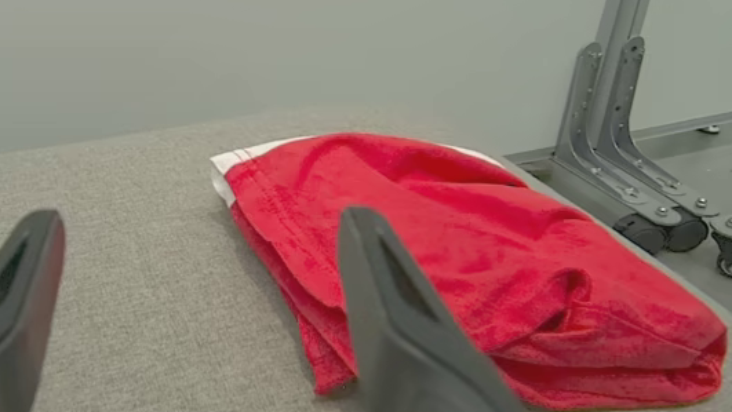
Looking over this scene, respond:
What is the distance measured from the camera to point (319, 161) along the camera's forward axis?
321 millimetres

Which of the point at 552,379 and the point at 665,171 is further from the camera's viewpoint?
the point at 665,171

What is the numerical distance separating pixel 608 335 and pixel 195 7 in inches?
21.82

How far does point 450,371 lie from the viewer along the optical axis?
0.084m

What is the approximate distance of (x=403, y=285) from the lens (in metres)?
0.095

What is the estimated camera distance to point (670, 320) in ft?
0.900

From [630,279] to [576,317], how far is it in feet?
0.142

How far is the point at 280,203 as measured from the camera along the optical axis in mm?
301

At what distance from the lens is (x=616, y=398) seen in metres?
0.274

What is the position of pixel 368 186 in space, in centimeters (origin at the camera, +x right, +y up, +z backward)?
(0.0, 0.8, -30.7)

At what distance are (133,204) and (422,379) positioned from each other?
0.291 meters

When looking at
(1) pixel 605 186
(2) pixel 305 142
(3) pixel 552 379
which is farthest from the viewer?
(1) pixel 605 186

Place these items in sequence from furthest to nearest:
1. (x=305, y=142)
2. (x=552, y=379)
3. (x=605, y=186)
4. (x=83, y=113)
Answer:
(x=605, y=186) > (x=83, y=113) > (x=305, y=142) > (x=552, y=379)

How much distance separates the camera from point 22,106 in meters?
0.656

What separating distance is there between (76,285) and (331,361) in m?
0.117

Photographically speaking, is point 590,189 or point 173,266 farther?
point 590,189

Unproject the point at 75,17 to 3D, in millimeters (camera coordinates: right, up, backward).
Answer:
(-289, 189, -633)

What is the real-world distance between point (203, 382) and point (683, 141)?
3.421 feet

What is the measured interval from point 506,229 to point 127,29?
491 mm

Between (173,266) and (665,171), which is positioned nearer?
(173,266)

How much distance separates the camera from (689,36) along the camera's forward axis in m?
1.047

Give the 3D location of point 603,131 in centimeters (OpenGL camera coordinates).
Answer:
(31.6, 10.7, -104.0)

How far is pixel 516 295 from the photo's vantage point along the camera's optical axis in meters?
0.265
